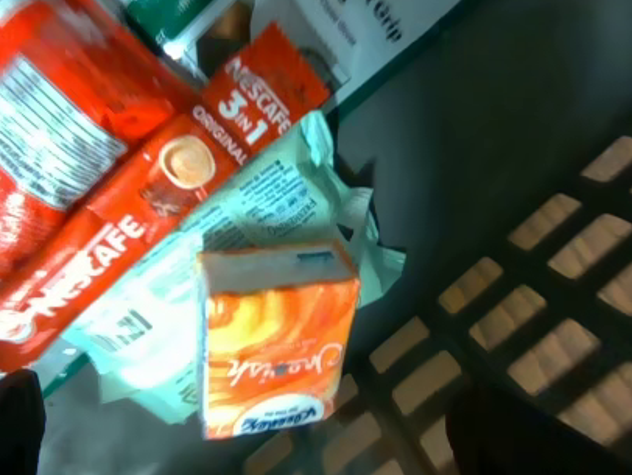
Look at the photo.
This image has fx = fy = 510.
Input: Current distance from fingertips to the orange-and-white packet seen at 265,89? Tell me briefly.
Output: Around 104 mm, I'd say.
Input: Current distance from fingertips to the small orange box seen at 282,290? Tell me briefly.
Output: Around 65 mm, I'd say.
